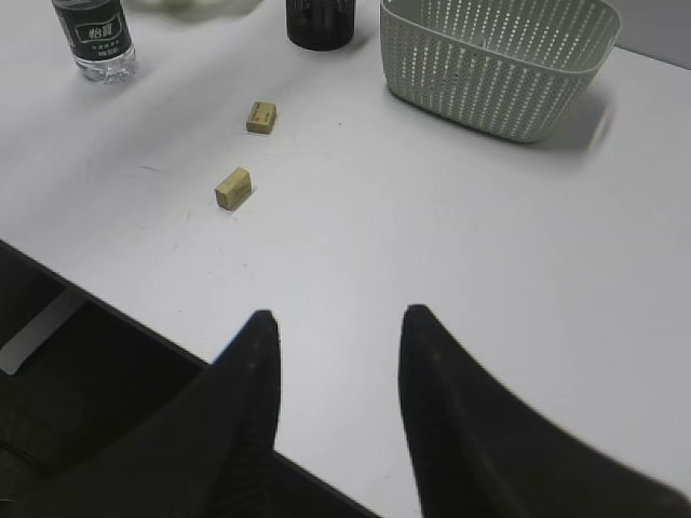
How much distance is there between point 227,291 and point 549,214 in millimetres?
274

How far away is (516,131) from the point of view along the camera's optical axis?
49.4 centimetres

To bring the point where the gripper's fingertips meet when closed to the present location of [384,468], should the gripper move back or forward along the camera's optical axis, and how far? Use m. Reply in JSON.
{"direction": "forward", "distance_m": 0.201}

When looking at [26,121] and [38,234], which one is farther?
[26,121]

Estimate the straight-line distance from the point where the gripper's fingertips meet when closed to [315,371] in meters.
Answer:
0.247

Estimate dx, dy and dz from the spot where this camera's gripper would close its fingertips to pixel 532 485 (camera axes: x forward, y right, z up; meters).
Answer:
(-0.061, 0.022, -0.002)

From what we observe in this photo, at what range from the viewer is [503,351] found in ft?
1.219

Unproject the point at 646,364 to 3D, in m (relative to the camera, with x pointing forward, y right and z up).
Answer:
(0.369, 0.206, -0.087)

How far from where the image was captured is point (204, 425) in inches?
2.93

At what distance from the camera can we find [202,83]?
21.61 inches

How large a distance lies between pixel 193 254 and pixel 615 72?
1.607 feet

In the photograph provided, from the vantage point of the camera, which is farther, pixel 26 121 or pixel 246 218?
pixel 26 121

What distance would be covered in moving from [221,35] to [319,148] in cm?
21.6

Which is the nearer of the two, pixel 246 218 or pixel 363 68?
pixel 246 218

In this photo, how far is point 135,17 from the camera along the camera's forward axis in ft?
2.026

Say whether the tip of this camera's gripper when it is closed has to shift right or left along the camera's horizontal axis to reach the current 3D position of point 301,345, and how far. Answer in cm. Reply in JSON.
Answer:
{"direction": "left", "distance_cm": 3.1}

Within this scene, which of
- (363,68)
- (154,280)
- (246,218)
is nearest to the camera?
(154,280)

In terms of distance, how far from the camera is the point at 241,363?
0.092 m

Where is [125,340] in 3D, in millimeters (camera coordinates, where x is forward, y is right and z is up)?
(1134, -474, -216)

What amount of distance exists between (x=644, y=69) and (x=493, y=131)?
0.227 metres

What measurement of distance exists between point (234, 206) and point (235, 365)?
0.366m

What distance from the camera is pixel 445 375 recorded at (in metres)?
0.089

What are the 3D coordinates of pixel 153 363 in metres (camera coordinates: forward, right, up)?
(1.106, -0.404, -0.258)

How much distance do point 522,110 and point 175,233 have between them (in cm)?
31.6

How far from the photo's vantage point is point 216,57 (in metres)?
0.578

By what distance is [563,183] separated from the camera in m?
0.477

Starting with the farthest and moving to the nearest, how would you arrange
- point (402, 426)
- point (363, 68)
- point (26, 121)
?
1. point (363, 68)
2. point (26, 121)
3. point (402, 426)
